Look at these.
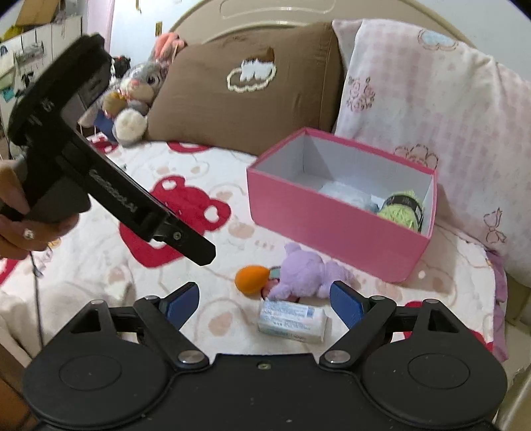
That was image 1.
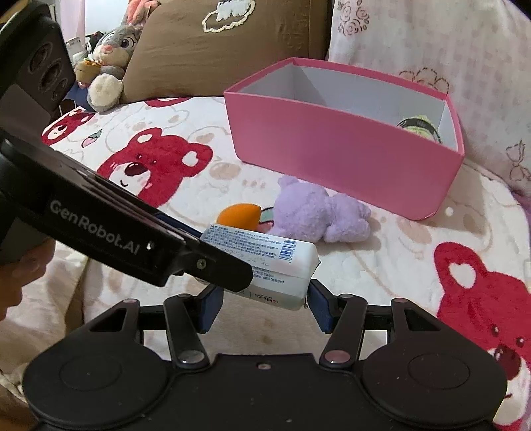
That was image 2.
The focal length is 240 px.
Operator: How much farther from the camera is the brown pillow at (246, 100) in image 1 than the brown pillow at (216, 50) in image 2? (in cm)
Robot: 10.3 centimetres.
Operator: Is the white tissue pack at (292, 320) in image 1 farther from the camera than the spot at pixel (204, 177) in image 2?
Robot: No.
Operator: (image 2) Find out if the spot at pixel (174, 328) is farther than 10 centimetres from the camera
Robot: No.
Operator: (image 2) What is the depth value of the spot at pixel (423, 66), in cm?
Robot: 26.2 centimetres.
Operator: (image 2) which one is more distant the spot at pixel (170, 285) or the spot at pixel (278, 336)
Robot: The spot at pixel (170, 285).
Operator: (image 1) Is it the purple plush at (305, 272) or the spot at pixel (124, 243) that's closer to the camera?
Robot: The purple plush at (305, 272).
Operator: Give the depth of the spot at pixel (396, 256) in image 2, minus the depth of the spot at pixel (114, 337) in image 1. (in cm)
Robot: 16.6 centimetres.
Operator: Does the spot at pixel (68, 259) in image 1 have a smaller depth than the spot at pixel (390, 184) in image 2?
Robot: No.
